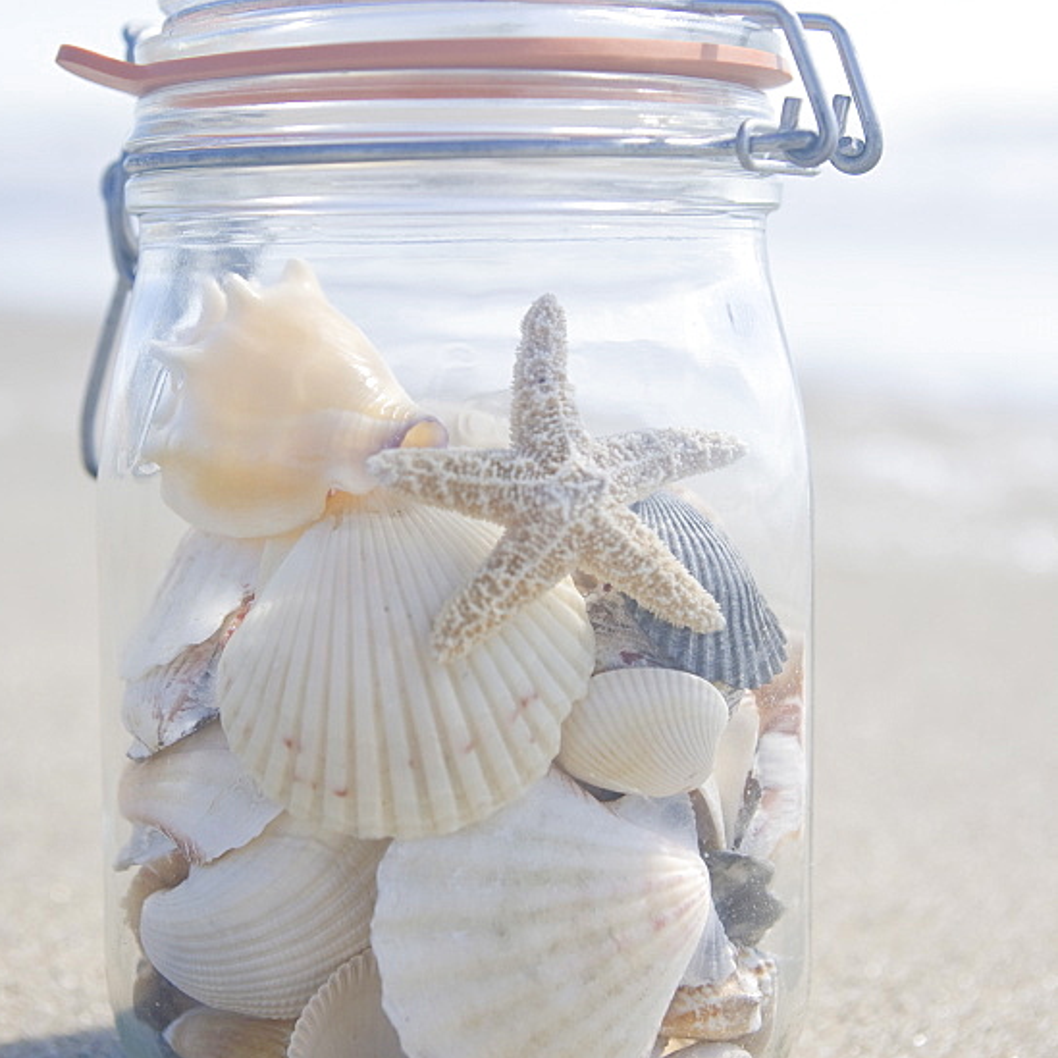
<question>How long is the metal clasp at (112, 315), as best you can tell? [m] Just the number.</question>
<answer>0.052</answer>
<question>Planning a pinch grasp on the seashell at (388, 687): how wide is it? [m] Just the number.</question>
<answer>0.047</answer>
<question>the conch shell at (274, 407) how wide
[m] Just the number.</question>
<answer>0.035</answer>
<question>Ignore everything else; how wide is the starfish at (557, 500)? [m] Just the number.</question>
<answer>0.049</answer>
